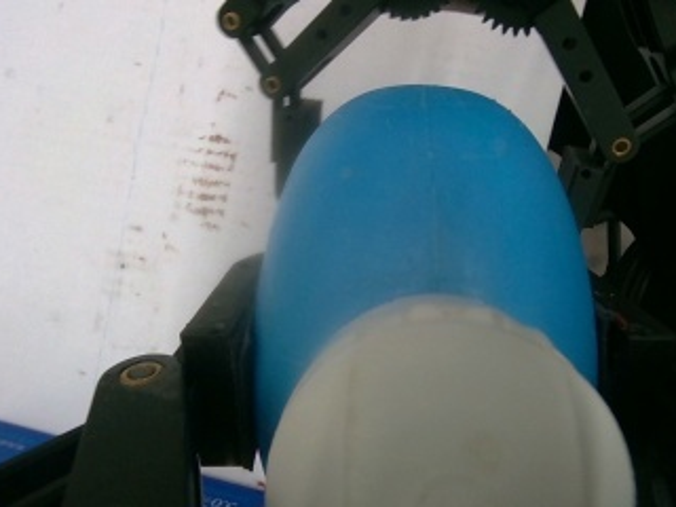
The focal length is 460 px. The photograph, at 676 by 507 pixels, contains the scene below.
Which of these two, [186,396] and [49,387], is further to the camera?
[49,387]

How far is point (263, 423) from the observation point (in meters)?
0.08

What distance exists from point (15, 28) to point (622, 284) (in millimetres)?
667

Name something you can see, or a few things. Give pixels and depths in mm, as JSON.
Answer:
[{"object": "bottle", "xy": [429, 212], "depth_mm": 70}, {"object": "white cap", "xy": [451, 412], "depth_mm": 52}]

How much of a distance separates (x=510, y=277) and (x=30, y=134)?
416 millimetres

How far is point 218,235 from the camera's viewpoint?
1.177 ft

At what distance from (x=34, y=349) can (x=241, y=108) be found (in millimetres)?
257

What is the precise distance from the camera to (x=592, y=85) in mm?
125

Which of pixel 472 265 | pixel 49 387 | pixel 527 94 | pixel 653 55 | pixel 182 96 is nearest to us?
pixel 472 265

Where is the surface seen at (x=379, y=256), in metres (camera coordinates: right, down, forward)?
(0.006, 0.000, 0.069)

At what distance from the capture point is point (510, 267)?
0.220 feet

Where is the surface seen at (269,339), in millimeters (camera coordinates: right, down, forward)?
(-11, 14, 77)

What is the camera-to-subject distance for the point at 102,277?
37.1 cm

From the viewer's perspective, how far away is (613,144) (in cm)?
13.0

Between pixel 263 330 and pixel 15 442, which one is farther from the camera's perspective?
pixel 15 442

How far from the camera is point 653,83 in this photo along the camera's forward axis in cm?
12.7

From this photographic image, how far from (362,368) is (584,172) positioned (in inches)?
4.75

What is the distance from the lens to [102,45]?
0.36 m
